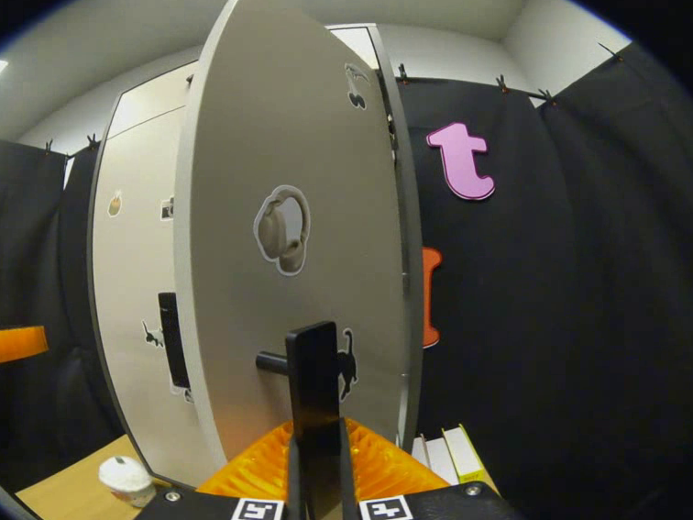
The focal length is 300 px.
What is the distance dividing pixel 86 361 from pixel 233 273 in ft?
3.385

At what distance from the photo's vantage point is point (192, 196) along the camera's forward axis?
11.9 centimetres

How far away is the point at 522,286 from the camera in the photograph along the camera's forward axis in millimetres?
695

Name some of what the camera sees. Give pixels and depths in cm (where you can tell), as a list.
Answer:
- small white cup (126, 480)
- headphone sticker (282, 229): 16.1 cm

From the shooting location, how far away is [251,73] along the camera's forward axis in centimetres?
14.6

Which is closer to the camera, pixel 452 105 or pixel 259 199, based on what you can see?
pixel 259 199

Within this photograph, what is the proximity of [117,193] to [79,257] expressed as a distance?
68.8 cm

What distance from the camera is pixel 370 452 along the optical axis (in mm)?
102

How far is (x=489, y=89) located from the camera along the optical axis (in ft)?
2.329

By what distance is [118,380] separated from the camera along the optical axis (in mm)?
277

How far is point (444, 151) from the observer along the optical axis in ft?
2.341

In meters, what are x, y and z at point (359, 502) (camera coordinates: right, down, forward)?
(0.007, 0.087, 0.063)

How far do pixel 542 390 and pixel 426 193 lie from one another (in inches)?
29.38

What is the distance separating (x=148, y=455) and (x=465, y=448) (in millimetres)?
506

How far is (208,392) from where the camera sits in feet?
0.365

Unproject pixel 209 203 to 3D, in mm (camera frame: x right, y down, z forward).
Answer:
(-64, -32, 127)

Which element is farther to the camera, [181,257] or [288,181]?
[288,181]

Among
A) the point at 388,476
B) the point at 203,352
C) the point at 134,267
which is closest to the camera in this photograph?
the point at 388,476
